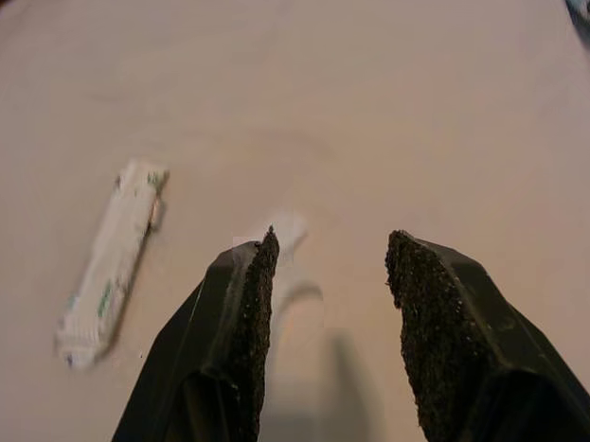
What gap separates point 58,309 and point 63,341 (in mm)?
26

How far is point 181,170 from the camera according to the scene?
13.71 inches

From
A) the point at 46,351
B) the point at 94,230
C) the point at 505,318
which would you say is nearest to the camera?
the point at 505,318

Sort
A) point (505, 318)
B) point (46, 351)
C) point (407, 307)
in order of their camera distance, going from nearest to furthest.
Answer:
point (505, 318), point (407, 307), point (46, 351)

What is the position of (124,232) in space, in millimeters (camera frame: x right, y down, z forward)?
(-128, 9, 286)

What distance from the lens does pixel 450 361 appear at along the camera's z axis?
68mm

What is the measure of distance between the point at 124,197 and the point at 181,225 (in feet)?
0.194

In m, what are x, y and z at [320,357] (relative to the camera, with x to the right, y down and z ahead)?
(0.015, 0.078, 0.220)

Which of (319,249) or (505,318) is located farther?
(319,249)

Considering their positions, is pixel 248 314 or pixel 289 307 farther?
pixel 289 307

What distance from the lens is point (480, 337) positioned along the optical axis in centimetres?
6.2

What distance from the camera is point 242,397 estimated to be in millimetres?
65

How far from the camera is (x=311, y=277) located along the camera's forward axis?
257 millimetres

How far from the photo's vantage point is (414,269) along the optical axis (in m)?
0.091

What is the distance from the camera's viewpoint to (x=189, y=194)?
0.325m

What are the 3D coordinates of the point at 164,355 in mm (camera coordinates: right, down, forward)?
(-22, 22, 64)

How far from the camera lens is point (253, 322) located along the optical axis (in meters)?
0.074

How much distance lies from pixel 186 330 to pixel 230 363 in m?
0.010

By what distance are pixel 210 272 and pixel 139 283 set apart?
0.669 ft

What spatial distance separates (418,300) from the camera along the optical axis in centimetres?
8.6

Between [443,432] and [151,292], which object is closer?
[443,432]
